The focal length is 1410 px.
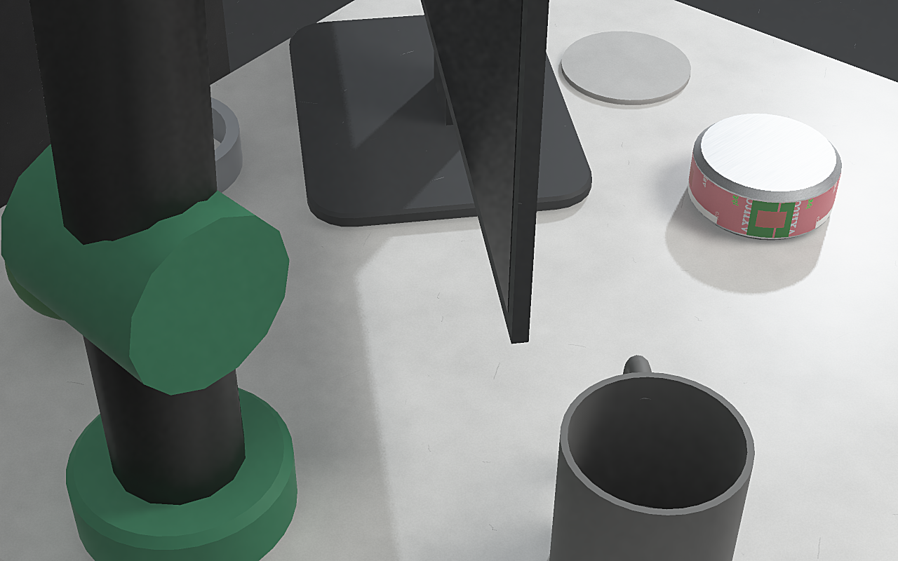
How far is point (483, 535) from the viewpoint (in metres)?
0.642

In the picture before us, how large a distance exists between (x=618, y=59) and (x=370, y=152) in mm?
199

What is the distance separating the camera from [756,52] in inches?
37.77

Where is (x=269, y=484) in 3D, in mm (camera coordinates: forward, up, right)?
(618, -90, -79)

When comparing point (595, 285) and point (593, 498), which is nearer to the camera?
point (593, 498)

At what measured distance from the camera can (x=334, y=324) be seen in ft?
2.457

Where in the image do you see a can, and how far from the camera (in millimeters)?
[764, 176], 793 millimeters

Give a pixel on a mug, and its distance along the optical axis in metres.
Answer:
(651,466), 0.633 metres

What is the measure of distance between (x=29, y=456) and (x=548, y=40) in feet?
1.547

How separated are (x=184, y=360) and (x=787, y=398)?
323mm

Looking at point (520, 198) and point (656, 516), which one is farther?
point (520, 198)

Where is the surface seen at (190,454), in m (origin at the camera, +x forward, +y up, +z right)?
(0.592, -0.073, -0.109)

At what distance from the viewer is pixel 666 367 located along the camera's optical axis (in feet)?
2.381

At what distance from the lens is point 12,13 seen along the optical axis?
1.175 meters

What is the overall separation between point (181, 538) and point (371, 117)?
35.9 centimetres

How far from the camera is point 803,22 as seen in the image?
89.70 inches

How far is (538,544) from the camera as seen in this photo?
0.638 m

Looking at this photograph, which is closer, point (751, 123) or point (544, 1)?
point (544, 1)

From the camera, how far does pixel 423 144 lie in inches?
33.78
